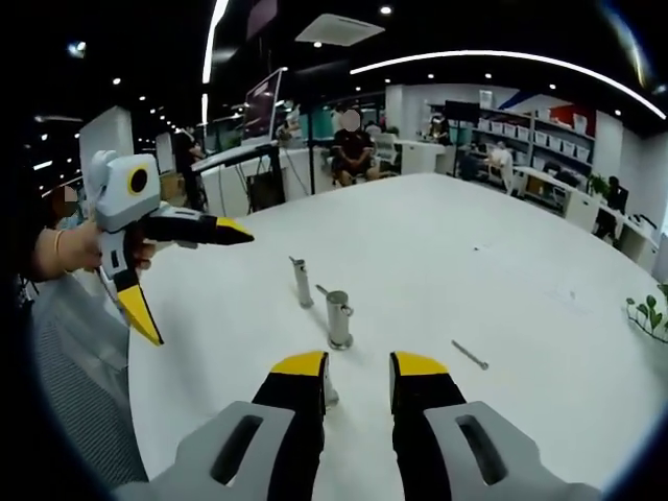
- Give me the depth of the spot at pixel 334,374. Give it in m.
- 0.187 m
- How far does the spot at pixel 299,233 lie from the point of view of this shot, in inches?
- 17.3 in
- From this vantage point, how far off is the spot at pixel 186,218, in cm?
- 19.4 cm
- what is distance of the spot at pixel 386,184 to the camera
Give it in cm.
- 75.7 cm
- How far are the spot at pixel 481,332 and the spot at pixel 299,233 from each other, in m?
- 0.367 m
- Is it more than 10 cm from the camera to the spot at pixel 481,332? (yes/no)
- yes
